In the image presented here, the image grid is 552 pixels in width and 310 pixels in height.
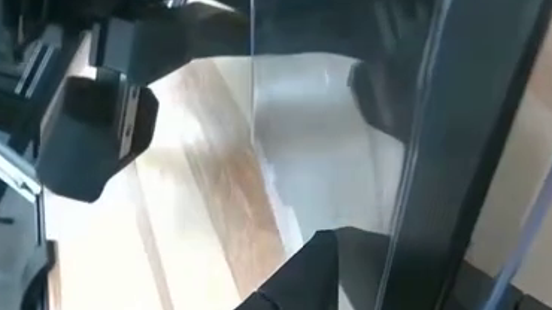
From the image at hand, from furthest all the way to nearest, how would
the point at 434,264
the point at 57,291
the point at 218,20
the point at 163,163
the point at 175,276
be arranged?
the point at 57,291, the point at 163,163, the point at 175,276, the point at 218,20, the point at 434,264

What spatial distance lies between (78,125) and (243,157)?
71mm

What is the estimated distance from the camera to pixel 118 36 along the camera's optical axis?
7.88 inches

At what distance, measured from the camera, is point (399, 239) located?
0.077 m

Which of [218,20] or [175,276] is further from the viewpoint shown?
[175,276]

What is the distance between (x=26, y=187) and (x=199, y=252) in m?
0.316

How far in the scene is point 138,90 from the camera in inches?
9.28

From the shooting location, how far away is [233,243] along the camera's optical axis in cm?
21.8

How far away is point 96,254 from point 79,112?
14.9 cm

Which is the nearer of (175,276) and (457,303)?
(457,303)

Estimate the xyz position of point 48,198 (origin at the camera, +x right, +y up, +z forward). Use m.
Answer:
(-0.200, -0.039, 0.451)

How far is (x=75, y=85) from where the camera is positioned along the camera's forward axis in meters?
0.218

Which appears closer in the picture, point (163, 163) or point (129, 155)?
point (129, 155)

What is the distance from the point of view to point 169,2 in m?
0.206

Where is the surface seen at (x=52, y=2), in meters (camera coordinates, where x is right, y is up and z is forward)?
(-0.079, 0.055, 0.184)

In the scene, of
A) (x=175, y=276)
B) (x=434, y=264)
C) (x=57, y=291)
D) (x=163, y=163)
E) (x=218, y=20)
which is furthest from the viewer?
(x=57, y=291)

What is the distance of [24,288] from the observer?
40.1cm

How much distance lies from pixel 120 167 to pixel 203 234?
5.0cm

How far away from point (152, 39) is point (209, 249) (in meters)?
0.097

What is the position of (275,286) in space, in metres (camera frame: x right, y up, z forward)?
(0.000, -0.021, 0.076)

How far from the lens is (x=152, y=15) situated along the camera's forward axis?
0.657 feet

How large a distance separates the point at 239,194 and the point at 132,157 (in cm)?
6.0

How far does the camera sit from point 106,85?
0.711ft
